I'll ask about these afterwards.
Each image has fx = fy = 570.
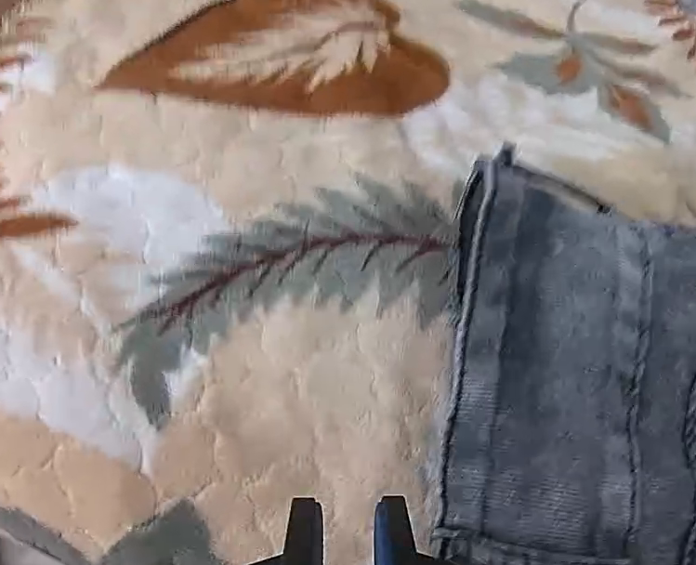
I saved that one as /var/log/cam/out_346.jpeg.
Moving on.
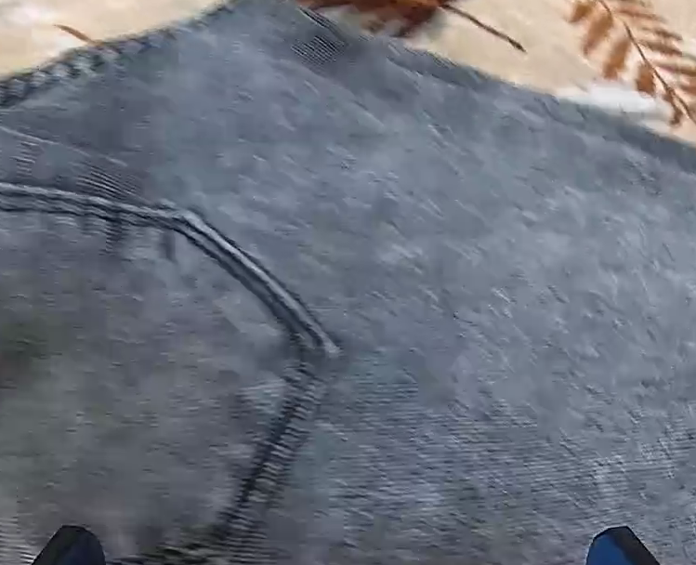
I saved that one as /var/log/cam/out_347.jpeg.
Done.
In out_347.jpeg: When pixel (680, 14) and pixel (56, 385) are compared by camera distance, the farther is pixel (680, 14).
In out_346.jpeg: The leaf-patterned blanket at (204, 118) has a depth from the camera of 233 millimetres.
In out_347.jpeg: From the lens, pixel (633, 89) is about 245 millimetres away.
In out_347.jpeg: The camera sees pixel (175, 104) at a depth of 174 millimetres.
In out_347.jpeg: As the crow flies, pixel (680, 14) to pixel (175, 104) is 327 millimetres.
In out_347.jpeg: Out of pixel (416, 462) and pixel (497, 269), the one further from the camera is pixel (497, 269).
